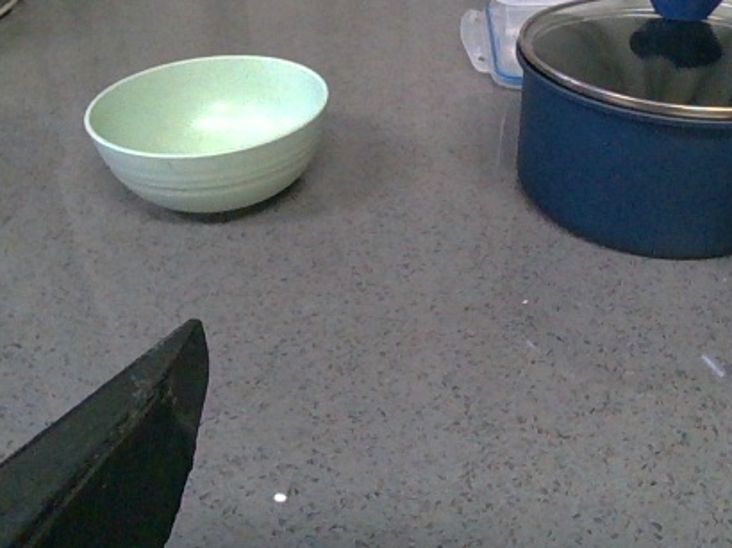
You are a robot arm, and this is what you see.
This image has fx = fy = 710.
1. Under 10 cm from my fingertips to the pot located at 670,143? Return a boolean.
False
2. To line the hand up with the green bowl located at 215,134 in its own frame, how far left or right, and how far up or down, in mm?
Left: 146 mm, down: 135 mm.
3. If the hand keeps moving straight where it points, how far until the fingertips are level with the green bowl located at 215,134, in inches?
13.2 in.
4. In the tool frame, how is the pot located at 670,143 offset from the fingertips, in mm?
Right: 103 mm, down: 80 mm, forward: 217 mm.
